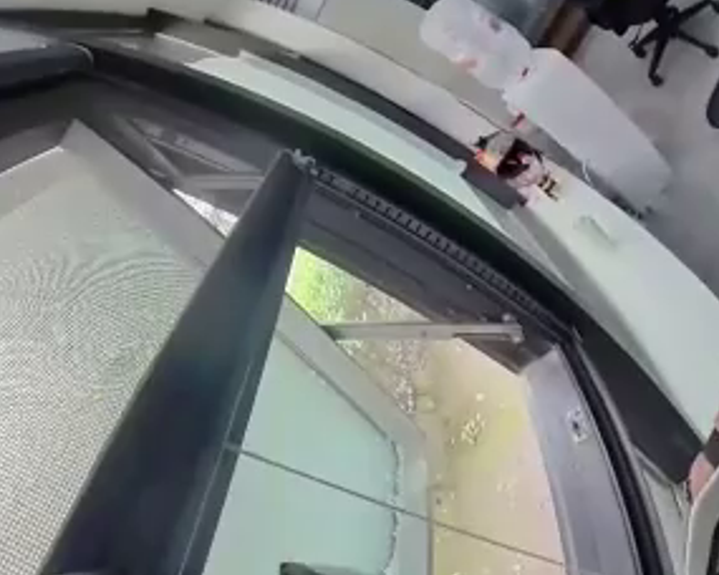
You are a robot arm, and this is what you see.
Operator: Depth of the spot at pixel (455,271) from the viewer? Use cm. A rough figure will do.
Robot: 55
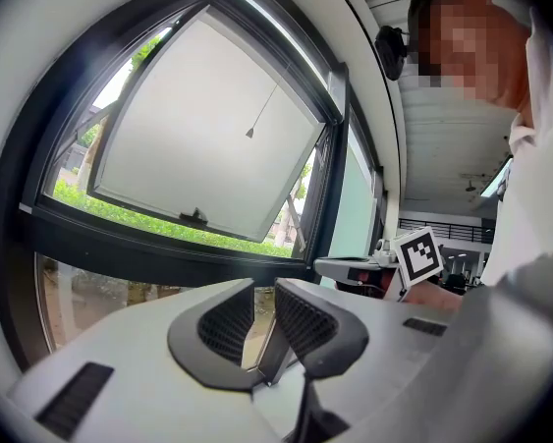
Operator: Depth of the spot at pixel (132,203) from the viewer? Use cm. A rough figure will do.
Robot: 37
